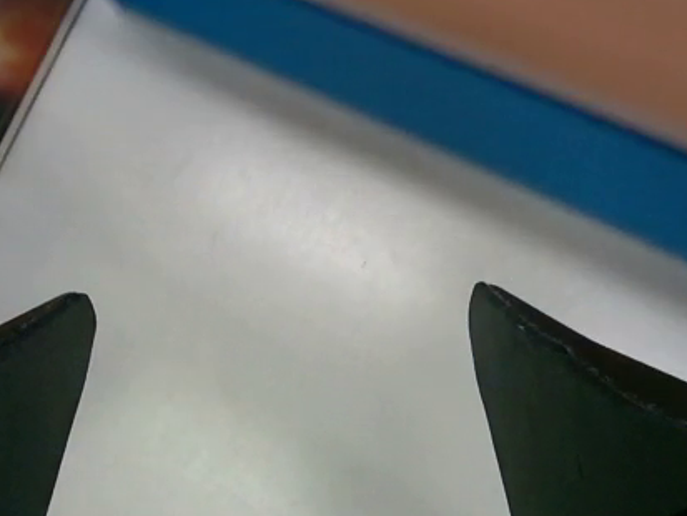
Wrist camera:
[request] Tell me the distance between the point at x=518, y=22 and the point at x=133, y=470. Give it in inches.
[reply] ~11.9 inches
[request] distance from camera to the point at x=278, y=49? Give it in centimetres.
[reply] ~39.0 centimetres
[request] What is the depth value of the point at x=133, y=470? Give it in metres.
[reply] ~0.367 metres
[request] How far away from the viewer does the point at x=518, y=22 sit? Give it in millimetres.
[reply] ~228 millimetres
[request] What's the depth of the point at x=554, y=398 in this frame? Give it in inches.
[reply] ~4.1 inches
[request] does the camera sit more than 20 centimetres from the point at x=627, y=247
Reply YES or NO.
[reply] YES
